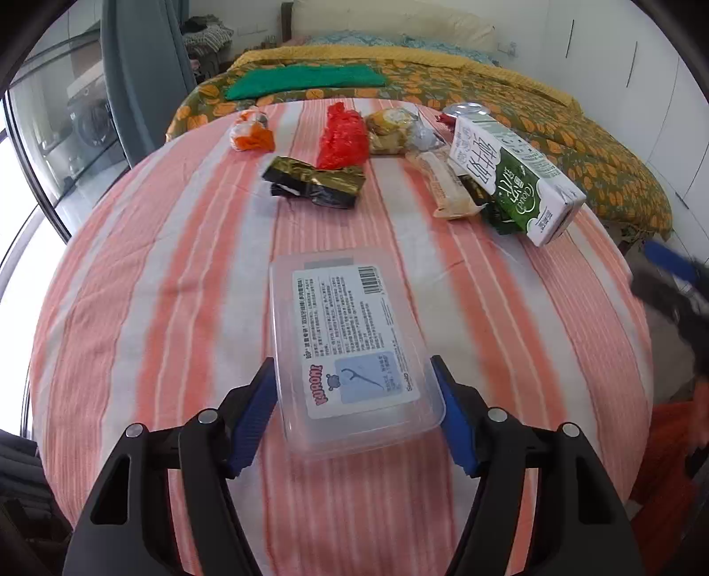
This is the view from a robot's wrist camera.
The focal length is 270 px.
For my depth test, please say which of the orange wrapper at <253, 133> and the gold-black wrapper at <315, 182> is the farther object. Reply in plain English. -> The farther one is the orange wrapper.
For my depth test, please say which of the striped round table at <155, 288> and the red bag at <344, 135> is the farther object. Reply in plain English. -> The farther one is the red bag.
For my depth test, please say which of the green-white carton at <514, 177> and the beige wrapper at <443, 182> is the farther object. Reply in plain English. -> The farther one is the beige wrapper.
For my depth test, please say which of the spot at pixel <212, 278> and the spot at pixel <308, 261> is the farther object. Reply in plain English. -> The farther one is the spot at pixel <212, 278>.
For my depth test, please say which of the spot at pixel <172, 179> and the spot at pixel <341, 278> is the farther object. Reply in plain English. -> The farther one is the spot at pixel <172, 179>.
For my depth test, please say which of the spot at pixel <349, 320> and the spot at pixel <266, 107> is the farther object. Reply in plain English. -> The farther one is the spot at pixel <266, 107>.
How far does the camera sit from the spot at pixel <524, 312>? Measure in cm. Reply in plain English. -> 15.3 cm from the camera.
